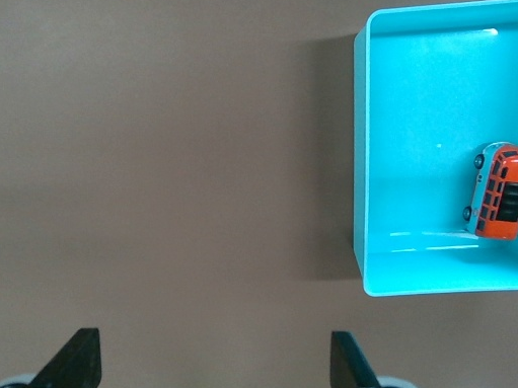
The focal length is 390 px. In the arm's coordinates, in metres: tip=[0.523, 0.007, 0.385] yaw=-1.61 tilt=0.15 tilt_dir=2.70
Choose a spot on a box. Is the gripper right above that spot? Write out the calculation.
Box: at (360, 155)
Going straight down, the gripper lands at: (249, 171)
Offset right in the image: about 0.135 m
Offset up in the image: about 0.029 m
Image right, in the arm's axes = (cos(yaw), sin(yaw)) = (cos(-1.61), sin(-1.61)) = (-0.039, -0.999)
Image up, in the arm's axes = (-sin(yaw), cos(yaw)) = (0.999, -0.039)
Move = offset right * image right + offset up * image up = 0.135 * (-0.039, -0.999) + 0.029 * (0.999, -0.039) = (0.024, -0.136) m
Target = tip + move = (0.523, 0.007) + (0.024, -0.136) = (0.547, -0.129) m
Length of the move = sqrt(0.024^2 + (-0.136)^2) = 0.138 m
Lined up (within 0.02 m)? 0.138 >= 0.02, so no
